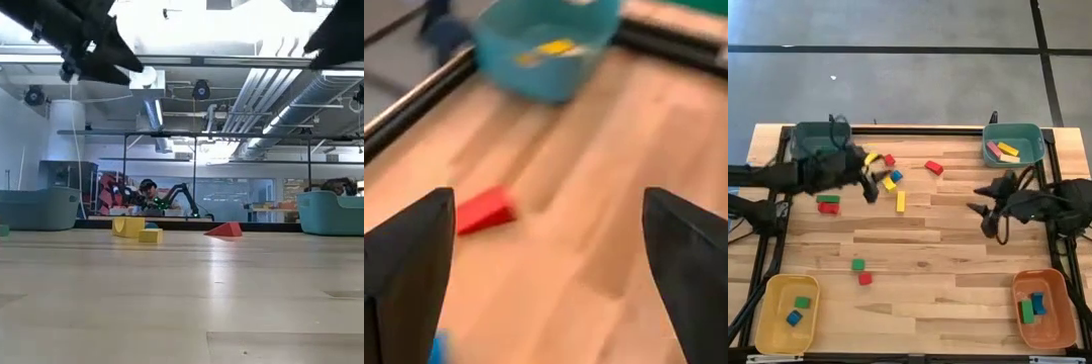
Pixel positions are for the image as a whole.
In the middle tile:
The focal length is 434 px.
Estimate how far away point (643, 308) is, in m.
0.338
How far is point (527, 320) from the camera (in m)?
0.328
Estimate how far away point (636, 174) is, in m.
0.446
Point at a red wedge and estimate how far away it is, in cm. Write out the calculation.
Position in the image: (483, 211)
Endpoints: (479, 195), (489, 228)
Span in pixels = √((489 - 479)² + (228 - 195)²) = 34 px
True span ≈ 3.1 cm
Distance from the camera = focal length · true span / span in pixels = 434 · 3.1 / 34 = 39.6 cm
